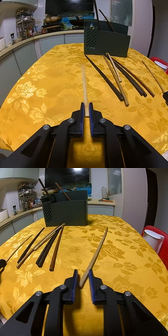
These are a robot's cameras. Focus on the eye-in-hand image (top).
Query: Tell me which of the light bamboo chopstick at (x=84, y=82) and the spot at pixel (x=131, y=35) is more distant from the lens. Reply in plain English.
Result: Comparing how far the light bamboo chopstick at (x=84, y=82) and the spot at pixel (x=131, y=35) are from the camera, the farther is the spot at pixel (x=131, y=35).
Query: The spot at pixel (x=133, y=75) — depth (mm)? Reply in plain English.
Result: The picture puts the spot at pixel (x=133, y=75) at a depth of 203mm.
Query: What depth would a depth sensor at the camera report for the yellow tablecloth at (x=40, y=82) (mm)? Reply in plain English.
Result: As far as I can tell, the yellow tablecloth at (x=40, y=82) is 181mm from the camera.
Query: in the picture how much farther away the spot at pixel (x=130, y=35) is than the spot at pixel (x=134, y=79)
I need it in mm. Reply in plain English.
Result: Depth-wise, the spot at pixel (x=130, y=35) exceeds the spot at pixel (x=134, y=79) by 457mm.
